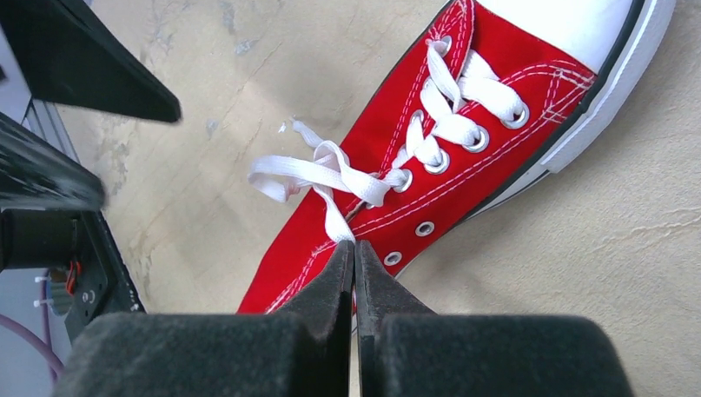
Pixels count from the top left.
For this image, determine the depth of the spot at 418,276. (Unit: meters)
0.198
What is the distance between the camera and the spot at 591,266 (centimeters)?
15.3
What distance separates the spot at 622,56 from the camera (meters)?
0.124
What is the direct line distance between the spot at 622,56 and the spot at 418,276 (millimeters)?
128
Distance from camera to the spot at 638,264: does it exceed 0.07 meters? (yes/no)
Yes.
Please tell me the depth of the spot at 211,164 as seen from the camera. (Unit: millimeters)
312
